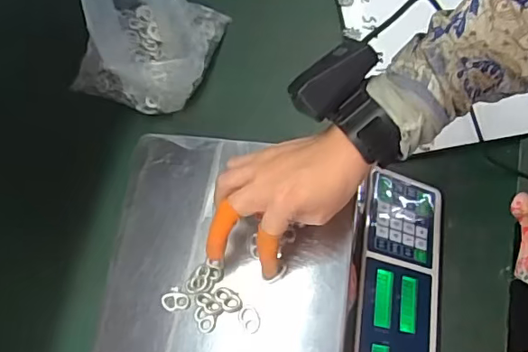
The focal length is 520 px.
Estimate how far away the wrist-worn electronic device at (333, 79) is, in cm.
40.7
